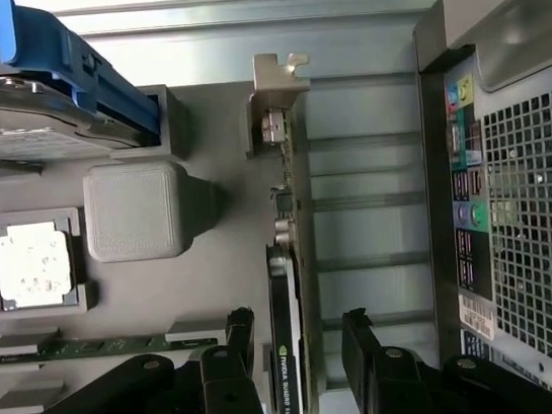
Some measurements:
I need the depth offset of the surface at [330, 267] relative to the surface at [479, 269], please. A rough figure will do.
0.04 m
I need the depth offset of the surface at [119, 58] relative to the surface at [273, 302], please. A rough figure will do.
0.08 m
I need the depth offset of the surface at [215, 110] relative to the surface at [214, 358], please. A rough figure will do.
0.15 m
Check whether the distance from the camera to the surface at [261, 226] is below 0.3 m. (yes/no)
yes
What's the 3D distance the surface at [479, 269] to the surface at [215, 110]? A rough figure will do.
0.18 m
